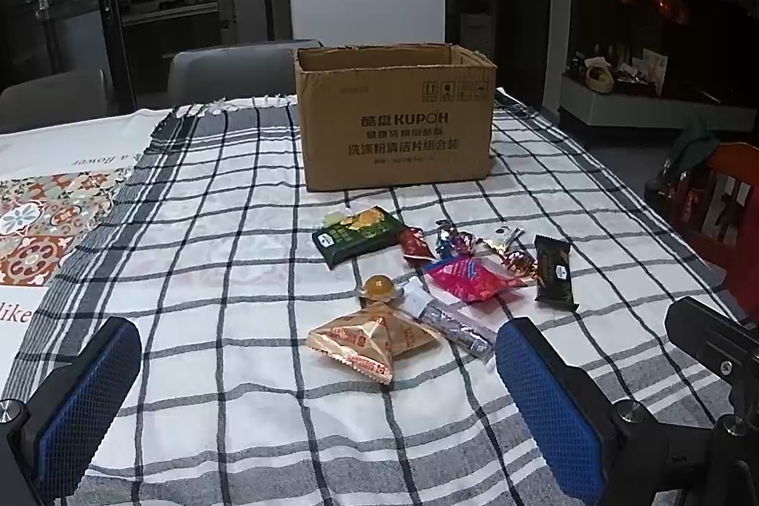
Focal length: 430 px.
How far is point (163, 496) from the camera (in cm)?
21.0
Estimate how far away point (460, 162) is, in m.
0.521
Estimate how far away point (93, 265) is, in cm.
42.5
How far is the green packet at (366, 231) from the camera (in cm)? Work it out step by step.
True size ~ 8.8 cm
Opposite edges: (319, 250), (398, 219)
Size in the image = sqrt((398 - 319)**2 + (250 - 219)**2) = 85 px
Distance from the camera = focal length * true size / size in the image = 430 * 8.8 / 85 = 44.5 cm
